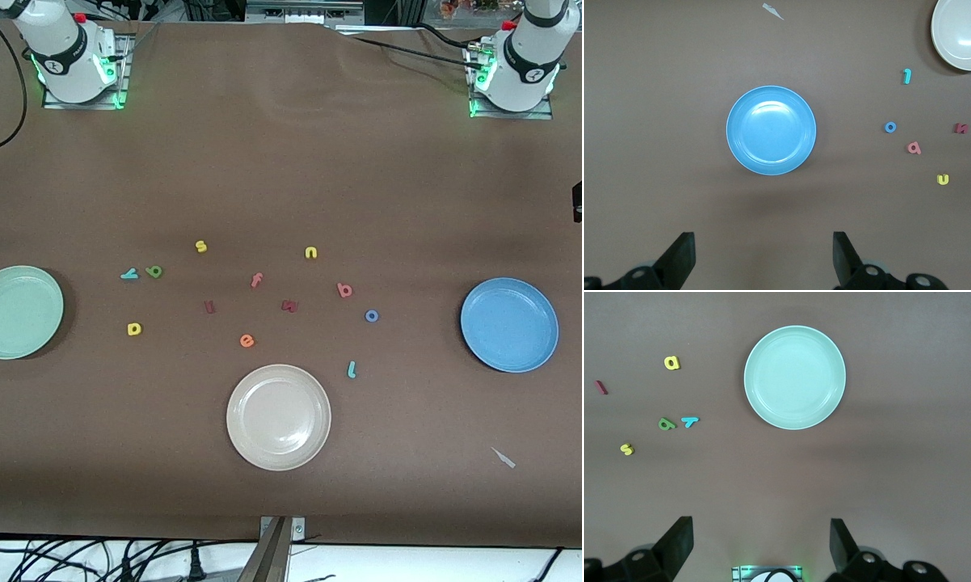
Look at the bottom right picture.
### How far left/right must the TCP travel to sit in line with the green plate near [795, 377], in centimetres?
Right by 4.8 centimetres.

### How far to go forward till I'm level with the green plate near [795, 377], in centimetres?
Approx. 32.8 centimetres.

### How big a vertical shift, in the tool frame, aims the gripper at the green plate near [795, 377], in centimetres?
Up by 14.5 centimetres.

